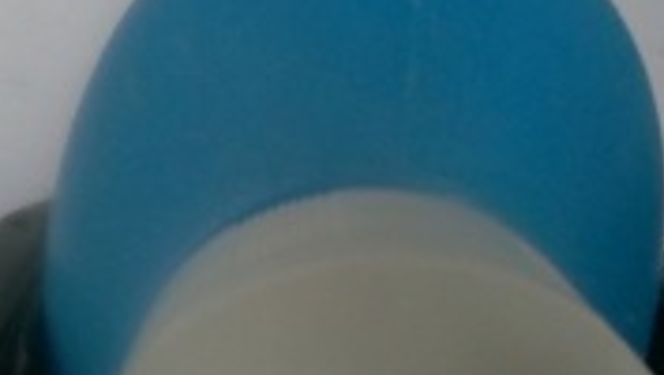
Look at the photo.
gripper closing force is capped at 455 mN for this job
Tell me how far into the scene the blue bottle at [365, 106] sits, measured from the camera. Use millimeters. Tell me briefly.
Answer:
Somewhere near 74 mm.
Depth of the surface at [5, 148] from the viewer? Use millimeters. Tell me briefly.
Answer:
314 mm, roughly.
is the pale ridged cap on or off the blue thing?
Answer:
on
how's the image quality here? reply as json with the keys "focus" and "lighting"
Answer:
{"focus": "blurry", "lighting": "dim"}
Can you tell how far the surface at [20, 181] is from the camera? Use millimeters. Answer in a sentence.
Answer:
The camera is 316 mm from the surface at [20, 181].
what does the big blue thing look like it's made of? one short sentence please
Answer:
It looks like it's made of smooth plastic.
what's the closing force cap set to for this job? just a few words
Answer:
455 mN
